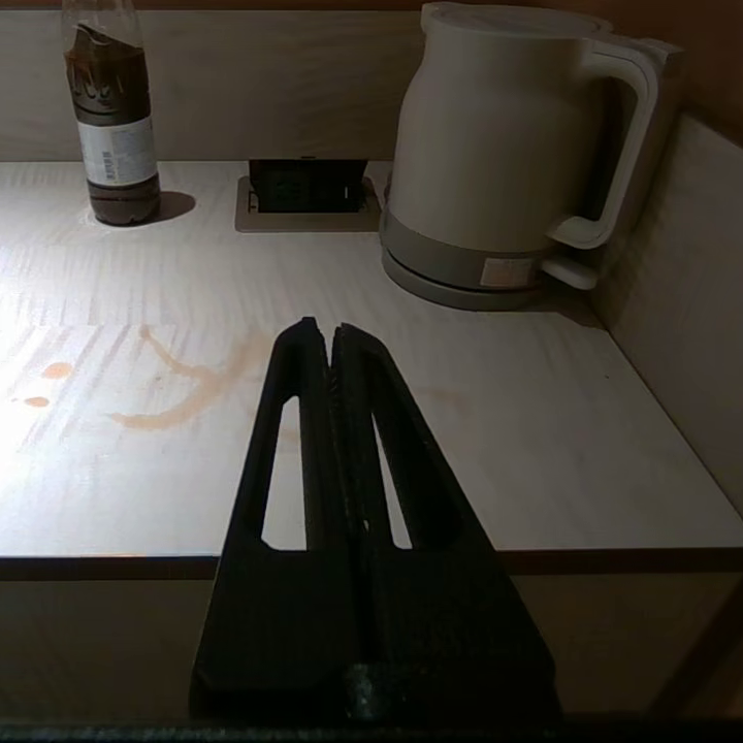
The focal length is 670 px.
<question>Hit the white tag at x=116, y=146 from its right side, as seen in the image: would it move toward the picture's middle?</question>
<answer>no</answer>
<question>If the kettle were mistakenly moved to exactly where the white tag at x=116, y=146 is, would it shift to the right or left?</question>
<answer>left</answer>
